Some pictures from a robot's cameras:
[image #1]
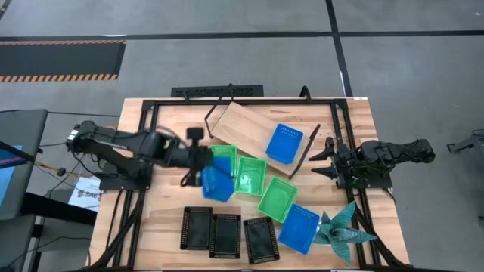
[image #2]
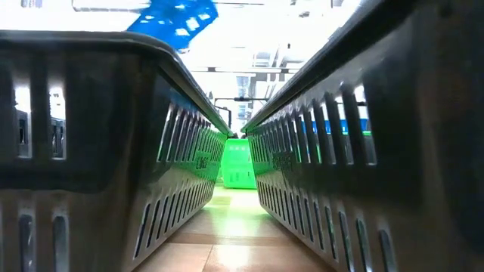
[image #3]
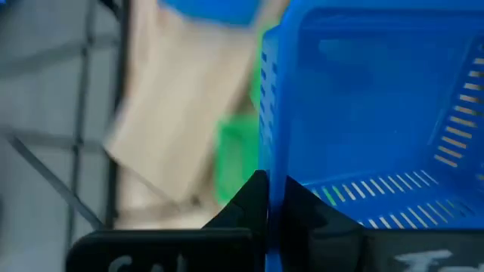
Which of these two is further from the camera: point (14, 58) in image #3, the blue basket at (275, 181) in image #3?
point (14, 58) in image #3
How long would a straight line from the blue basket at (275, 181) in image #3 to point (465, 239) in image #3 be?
about 4.9 cm
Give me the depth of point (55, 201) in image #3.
about 168.3 cm
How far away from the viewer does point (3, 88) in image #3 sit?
about 214.3 cm
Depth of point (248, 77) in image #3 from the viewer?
about 35.7 cm
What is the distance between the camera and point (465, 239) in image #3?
about 3.5 cm
